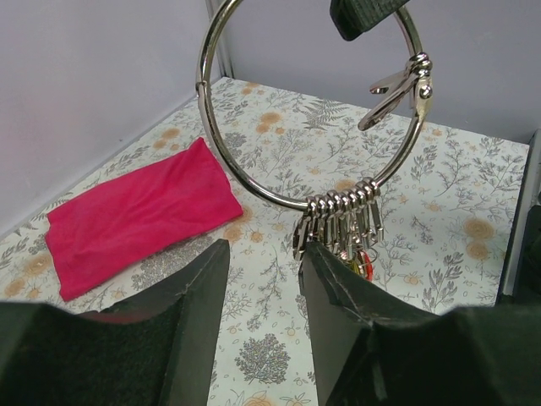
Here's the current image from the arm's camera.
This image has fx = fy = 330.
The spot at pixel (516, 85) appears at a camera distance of 0.582 m.
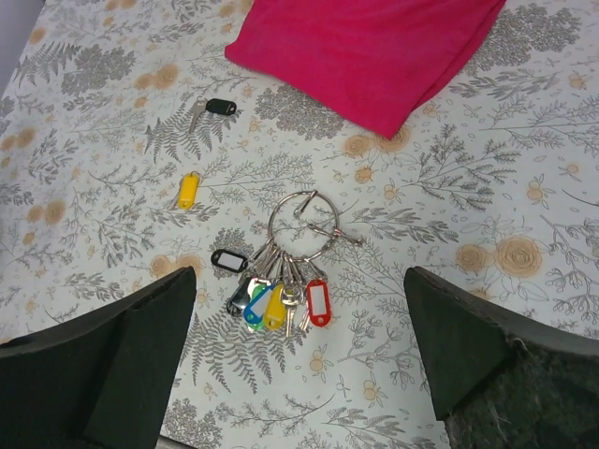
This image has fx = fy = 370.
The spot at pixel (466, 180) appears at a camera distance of 0.378 m.
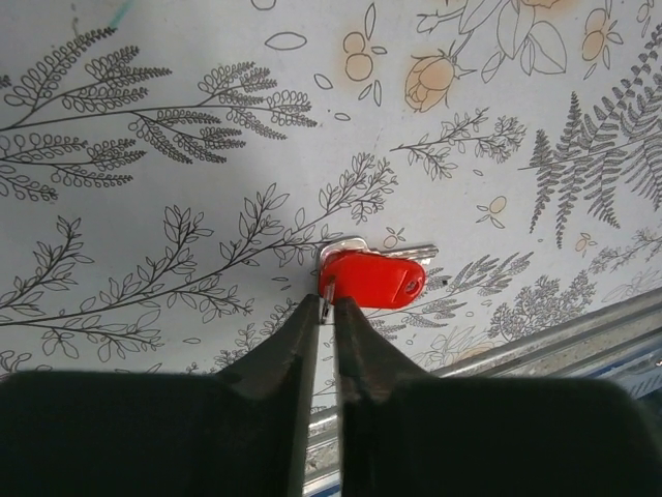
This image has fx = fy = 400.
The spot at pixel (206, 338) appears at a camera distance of 0.142 m.
